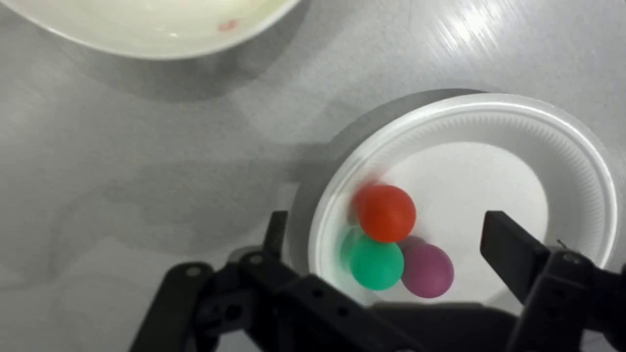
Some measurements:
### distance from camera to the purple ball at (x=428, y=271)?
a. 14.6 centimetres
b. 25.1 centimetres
b.

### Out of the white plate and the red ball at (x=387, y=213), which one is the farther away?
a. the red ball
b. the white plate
b.

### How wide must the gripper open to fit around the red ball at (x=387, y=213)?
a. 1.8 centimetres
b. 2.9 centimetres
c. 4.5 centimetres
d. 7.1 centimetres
c.

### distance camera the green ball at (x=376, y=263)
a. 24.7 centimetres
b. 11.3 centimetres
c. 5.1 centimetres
a.

